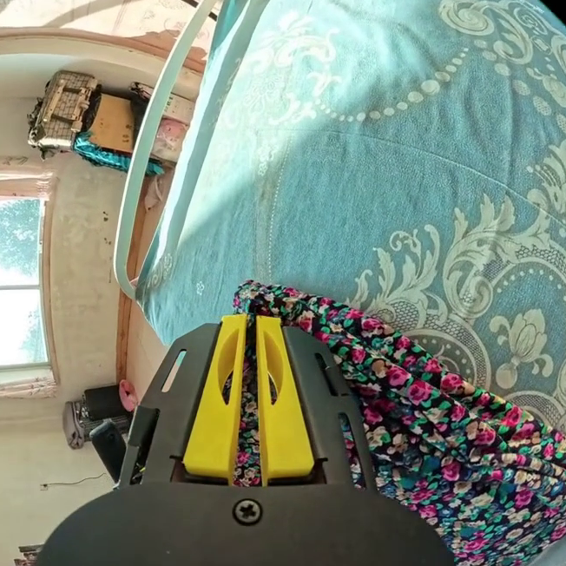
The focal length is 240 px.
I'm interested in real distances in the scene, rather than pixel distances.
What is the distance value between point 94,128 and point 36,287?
1.81 meters

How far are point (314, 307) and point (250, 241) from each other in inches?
5.37

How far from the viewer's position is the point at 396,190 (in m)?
0.19

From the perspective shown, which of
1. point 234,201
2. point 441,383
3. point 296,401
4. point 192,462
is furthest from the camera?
point 234,201

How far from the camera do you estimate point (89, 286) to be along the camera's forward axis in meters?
2.11

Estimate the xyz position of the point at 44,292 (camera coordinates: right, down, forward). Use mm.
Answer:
(-2407, -23, 1727)

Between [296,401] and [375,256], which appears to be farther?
[375,256]

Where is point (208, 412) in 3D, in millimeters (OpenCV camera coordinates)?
(-22, 39, 64)

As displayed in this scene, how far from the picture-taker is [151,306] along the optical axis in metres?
0.50

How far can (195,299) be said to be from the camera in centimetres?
37.1

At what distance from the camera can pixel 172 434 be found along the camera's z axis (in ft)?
0.18

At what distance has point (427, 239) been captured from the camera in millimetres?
171

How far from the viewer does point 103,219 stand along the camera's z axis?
1980 mm

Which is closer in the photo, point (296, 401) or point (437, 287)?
point (296, 401)

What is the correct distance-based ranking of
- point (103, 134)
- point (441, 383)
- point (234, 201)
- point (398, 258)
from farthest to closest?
point (103, 134), point (234, 201), point (398, 258), point (441, 383)

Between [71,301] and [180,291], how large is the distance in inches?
103.65

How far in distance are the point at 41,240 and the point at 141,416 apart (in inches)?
106.85

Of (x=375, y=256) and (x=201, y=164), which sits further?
(x=201, y=164)

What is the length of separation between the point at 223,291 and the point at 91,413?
3451 mm

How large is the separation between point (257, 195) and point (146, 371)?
2.65 meters

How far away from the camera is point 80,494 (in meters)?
1.45

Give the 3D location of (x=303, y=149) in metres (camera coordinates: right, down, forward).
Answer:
(0.026, -0.148, 0.254)

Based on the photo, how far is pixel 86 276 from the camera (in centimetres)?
204.7
